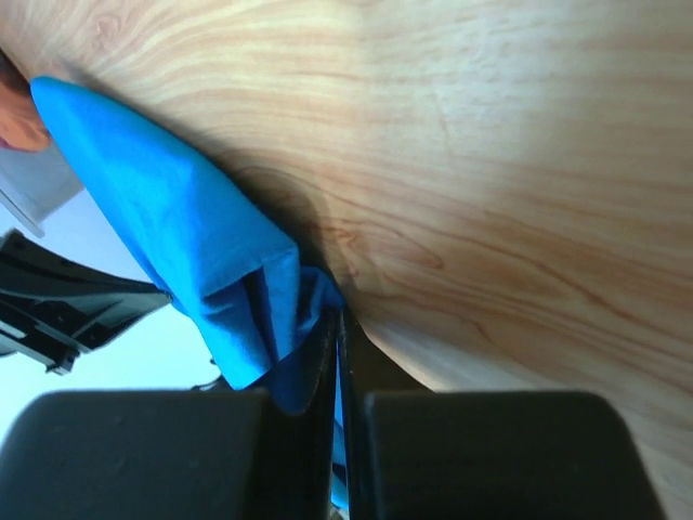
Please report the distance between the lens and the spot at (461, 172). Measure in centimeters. 6.6 centimeters
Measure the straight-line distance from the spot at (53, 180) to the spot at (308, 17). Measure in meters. 0.520 meters
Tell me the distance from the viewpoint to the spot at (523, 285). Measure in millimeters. 72 millimeters
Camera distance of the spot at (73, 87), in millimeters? 188 millimeters
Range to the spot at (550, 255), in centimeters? 6.3 centimeters
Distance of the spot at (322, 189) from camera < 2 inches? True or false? false
